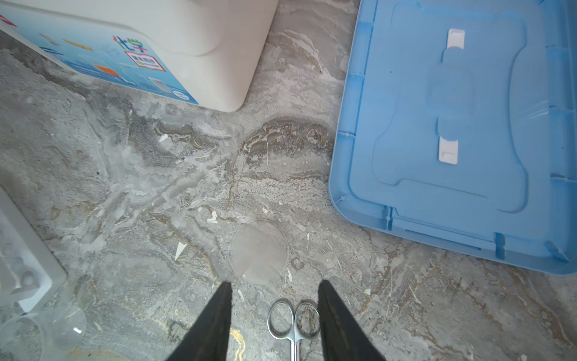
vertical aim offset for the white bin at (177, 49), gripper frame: 9.9 cm up
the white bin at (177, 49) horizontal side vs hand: left
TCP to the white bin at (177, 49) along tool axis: 11.3 cm
